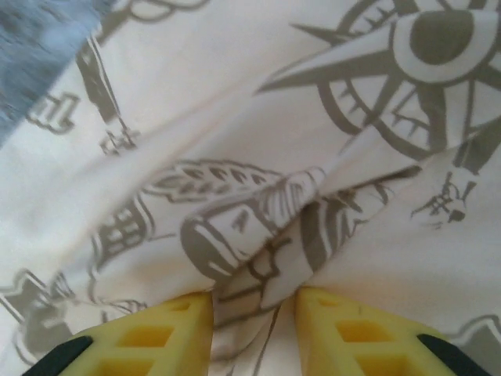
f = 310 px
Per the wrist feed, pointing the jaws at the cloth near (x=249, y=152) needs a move up.
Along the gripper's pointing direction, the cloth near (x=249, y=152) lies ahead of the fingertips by 0.8 inches.
